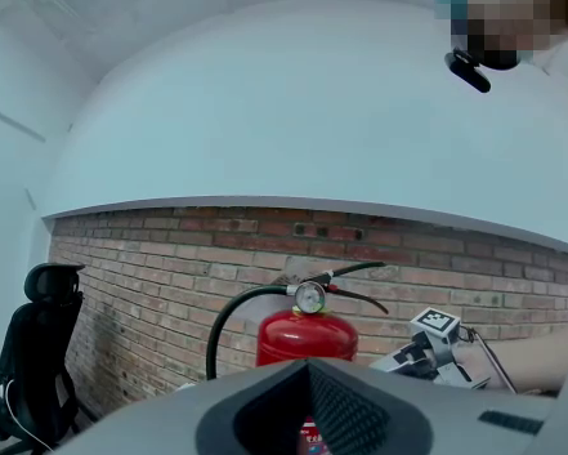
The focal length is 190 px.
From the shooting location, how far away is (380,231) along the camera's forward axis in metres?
0.597

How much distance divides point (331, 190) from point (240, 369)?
660mm

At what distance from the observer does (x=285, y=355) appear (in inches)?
7.13

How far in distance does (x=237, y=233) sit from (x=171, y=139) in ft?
1.581

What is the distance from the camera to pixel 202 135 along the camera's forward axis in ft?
2.267

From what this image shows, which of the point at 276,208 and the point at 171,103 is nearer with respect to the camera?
the point at 276,208

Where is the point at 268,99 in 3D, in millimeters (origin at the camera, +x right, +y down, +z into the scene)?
(-62, -463, 665)

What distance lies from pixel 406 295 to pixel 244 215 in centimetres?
62.9

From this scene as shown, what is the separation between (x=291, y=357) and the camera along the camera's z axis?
0.584ft

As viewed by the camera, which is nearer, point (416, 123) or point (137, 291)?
point (416, 123)

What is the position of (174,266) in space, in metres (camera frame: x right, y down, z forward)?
(-0.454, 0.146, 0.747)

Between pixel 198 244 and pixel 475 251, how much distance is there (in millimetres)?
1033

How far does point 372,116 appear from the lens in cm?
55.1

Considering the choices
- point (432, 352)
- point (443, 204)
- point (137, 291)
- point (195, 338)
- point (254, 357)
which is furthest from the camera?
point (137, 291)

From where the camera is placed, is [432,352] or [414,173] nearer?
[432,352]

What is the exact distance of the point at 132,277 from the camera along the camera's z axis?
2.611 feet

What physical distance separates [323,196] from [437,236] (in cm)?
42.0

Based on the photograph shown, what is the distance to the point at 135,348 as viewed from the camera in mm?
689

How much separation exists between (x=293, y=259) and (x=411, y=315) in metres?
0.431

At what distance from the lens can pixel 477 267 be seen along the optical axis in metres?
0.476

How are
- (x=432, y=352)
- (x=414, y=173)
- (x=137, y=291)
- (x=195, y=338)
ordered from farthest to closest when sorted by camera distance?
(x=137, y=291) → (x=195, y=338) → (x=414, y=173) → (x=432, y=352)

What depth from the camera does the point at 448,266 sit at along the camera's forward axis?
19.94 inches

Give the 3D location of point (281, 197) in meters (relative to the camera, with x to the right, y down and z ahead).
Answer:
(-0.008, -0.085, 0.561)
